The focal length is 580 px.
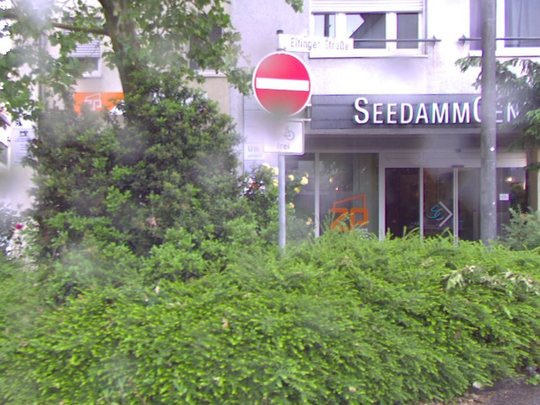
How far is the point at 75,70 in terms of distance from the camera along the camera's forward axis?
5.75m

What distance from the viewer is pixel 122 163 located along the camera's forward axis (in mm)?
6228

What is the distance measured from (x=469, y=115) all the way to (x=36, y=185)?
8.29 meters

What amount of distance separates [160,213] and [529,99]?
6.32m

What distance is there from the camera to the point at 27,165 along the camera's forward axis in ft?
20.7

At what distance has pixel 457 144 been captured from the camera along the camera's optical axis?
46.7ft

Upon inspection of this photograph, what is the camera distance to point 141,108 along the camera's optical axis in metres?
6.18

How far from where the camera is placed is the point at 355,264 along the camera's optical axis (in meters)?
5.21

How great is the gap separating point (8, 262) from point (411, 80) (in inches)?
326

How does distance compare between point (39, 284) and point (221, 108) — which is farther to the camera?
point (221, 108)

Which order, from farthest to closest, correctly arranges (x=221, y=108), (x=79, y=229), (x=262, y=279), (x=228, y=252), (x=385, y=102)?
(x=385, y=102), (x=221, y=108), (x=79, y=229), (x=228, y=252), (x=262, y=279)

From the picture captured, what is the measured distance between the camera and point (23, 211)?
6.30 m

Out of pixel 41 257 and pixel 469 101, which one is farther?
pixel 469 101

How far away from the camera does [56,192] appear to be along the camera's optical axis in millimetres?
5884

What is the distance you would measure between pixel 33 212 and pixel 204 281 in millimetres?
2318

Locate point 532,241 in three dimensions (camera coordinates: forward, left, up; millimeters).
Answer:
(7660, -3022, -443)

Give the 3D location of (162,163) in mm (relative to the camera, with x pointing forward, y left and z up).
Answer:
(6081, 1134, 392)

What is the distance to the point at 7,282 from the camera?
17.1 ft

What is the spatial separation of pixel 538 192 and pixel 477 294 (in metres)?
10.4

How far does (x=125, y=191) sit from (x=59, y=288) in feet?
6.53

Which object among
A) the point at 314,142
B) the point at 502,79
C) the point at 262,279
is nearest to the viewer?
the point at 262,279

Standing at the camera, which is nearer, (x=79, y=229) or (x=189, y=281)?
(x=189, y=281)

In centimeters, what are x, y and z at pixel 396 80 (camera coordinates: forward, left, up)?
(1161, -226, 218)
